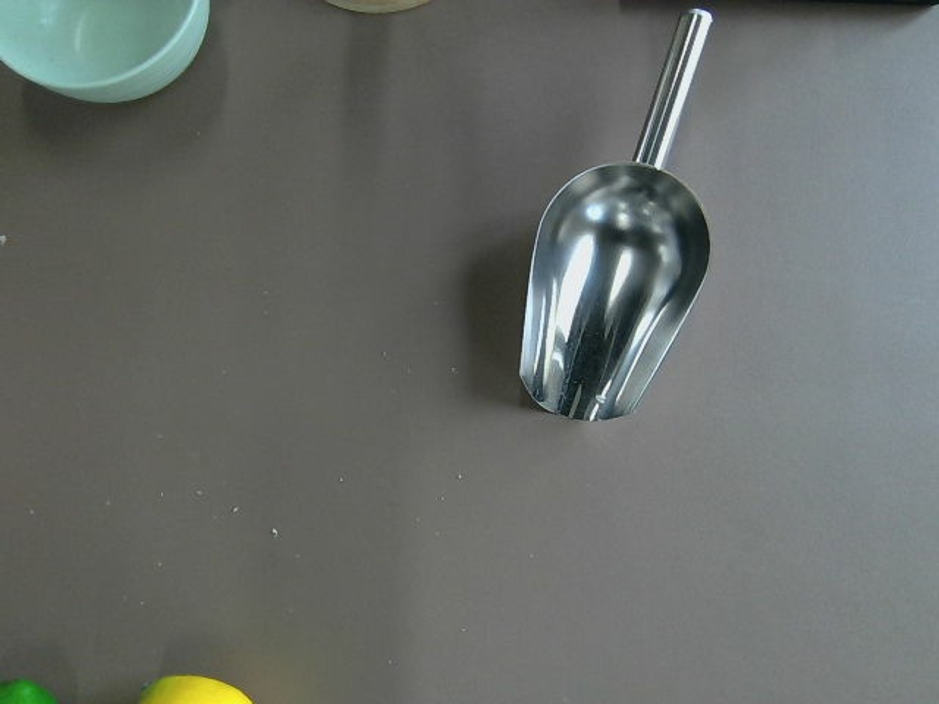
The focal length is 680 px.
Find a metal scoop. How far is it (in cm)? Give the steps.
Position in the image: (621, 245)
Edge pixels: (555, 197), (706, 227)
Size in the image = √((706 - 555)² + (227 - 197)²) = 154 px
Real size ≈ 8.4 cm
Depth = focal length · real size / size in the image = 680 · 8.4 / 154 = 37.1 cm
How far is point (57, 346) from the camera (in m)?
0.417
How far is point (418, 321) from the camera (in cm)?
41.5
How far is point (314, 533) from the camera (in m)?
0.398
